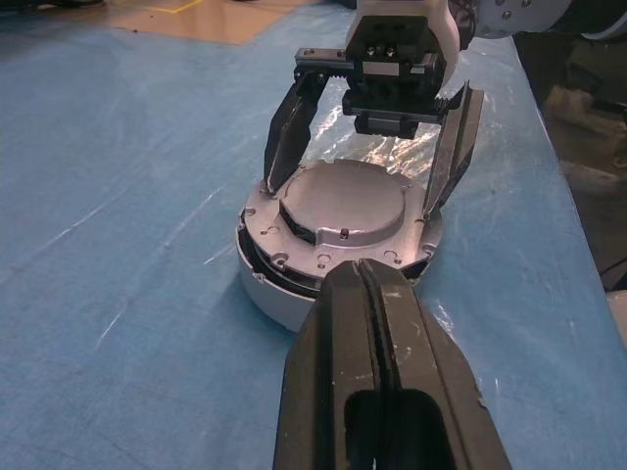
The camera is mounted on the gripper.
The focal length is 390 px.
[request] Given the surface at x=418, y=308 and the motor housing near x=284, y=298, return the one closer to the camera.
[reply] the surface at x=418, y=308
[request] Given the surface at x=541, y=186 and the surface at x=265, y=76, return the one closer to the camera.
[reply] the surface at x=541, y=186
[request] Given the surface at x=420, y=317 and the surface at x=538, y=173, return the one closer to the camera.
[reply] the surface at x=420, y=317
